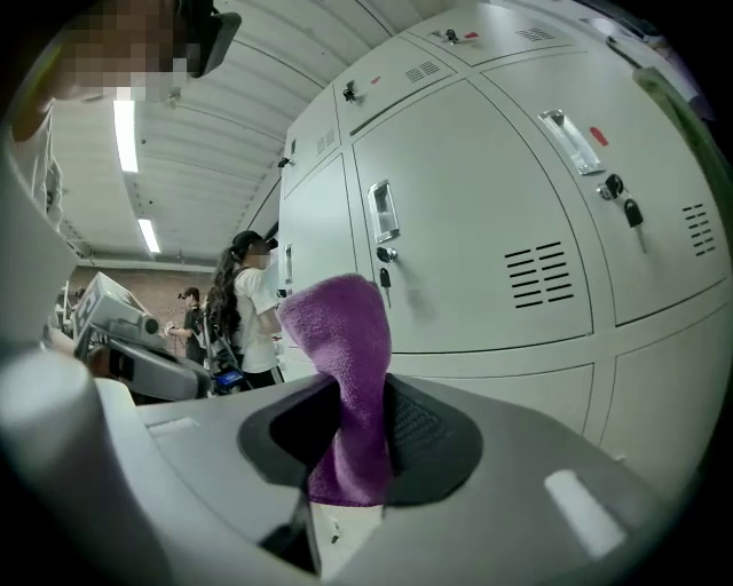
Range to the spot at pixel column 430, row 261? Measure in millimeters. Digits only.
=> 215
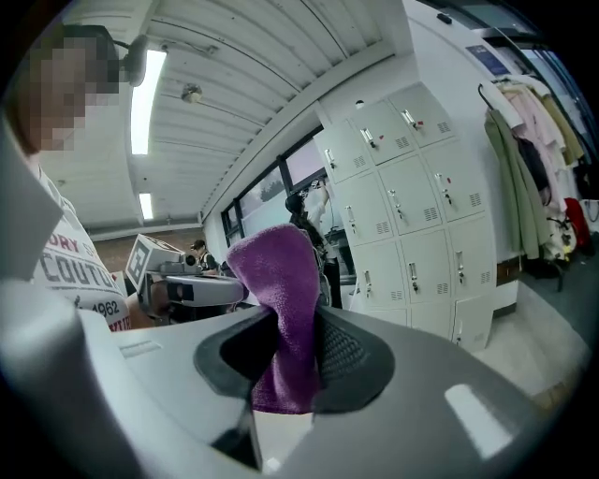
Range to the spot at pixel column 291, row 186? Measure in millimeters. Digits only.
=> 2212
